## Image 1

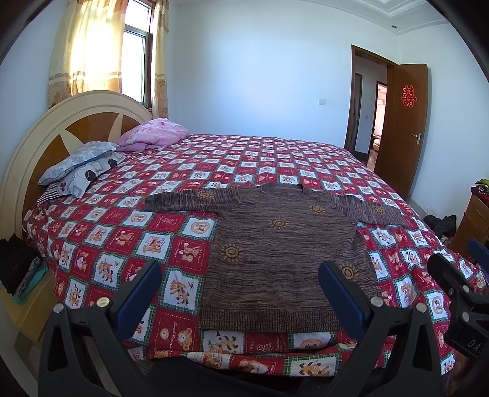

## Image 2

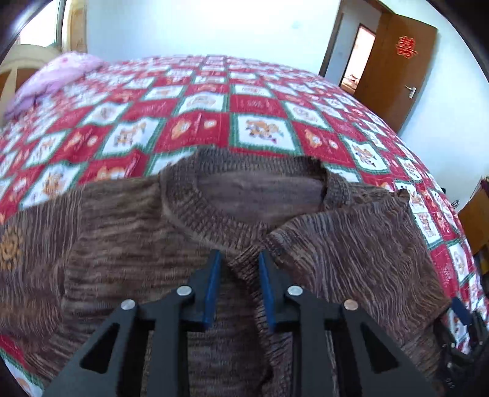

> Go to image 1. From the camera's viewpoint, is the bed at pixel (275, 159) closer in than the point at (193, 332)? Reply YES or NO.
NO
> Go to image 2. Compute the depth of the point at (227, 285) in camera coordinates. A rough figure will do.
roughly 11 cm
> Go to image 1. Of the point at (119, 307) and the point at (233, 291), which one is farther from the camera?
the point at (233, 291)
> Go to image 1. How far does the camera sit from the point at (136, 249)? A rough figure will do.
roughly 38 cm
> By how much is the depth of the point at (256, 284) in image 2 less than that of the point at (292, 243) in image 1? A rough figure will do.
32 cm
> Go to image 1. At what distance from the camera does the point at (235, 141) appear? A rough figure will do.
roughly 141 cm
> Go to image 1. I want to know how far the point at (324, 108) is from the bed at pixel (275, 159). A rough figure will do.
roughly 182 cm
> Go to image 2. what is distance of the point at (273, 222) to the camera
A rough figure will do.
roughly 14 cm
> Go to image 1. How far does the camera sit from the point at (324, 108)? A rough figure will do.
roughly 210 cm
